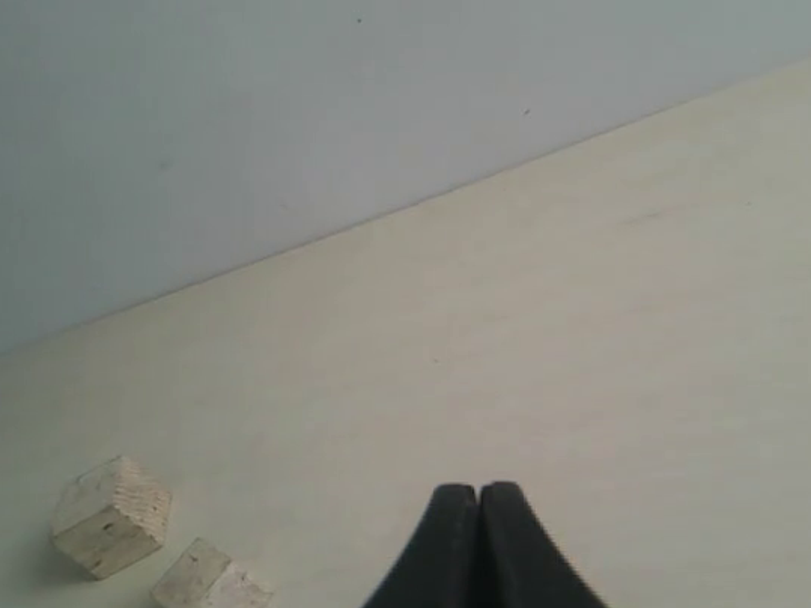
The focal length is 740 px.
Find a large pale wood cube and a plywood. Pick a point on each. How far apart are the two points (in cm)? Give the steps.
Large pale wood cube: pixel (112, 515), depth ~ 46.9 cm
Plywood: pixel (676, 324), depth ~ 43.2 cm
Gap across the image ~ 36.4 cm
Depth gap = 46.9 - 43.2 = 3.7 cm
Distance = sqrt(gap across the image**2 + depth gap**2) = sqrt(36.4**2 + 3.7**2) = 36.6 cm
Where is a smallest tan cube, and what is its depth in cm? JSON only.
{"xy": [211, 595], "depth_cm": 38.5}
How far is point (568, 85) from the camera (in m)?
0.599
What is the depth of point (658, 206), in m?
0.521
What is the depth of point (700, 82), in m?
0.591
